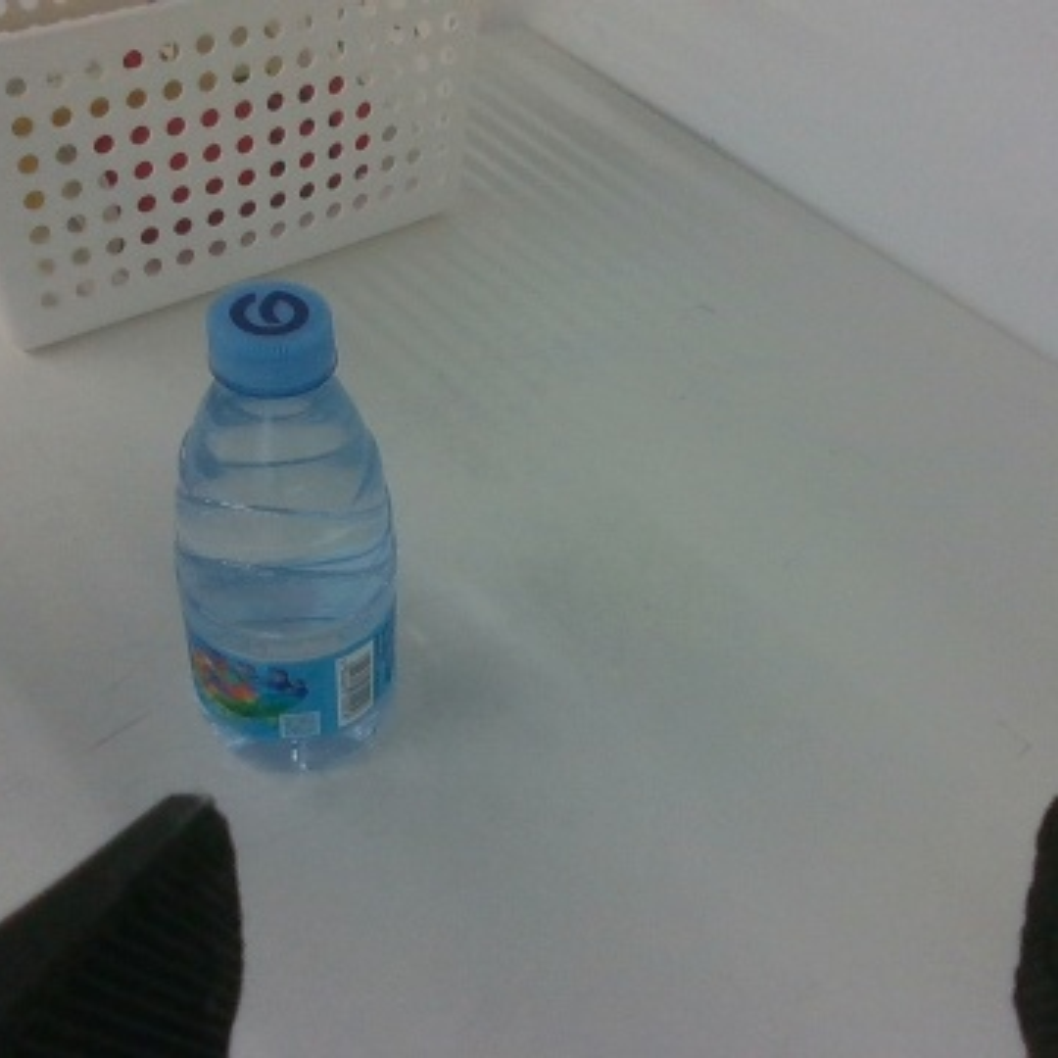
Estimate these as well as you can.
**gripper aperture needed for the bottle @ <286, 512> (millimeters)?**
60

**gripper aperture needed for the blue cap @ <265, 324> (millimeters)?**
30

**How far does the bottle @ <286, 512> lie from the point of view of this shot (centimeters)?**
35.8

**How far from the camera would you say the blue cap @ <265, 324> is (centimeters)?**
33.8

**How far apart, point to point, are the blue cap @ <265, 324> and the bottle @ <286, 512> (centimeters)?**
5.2

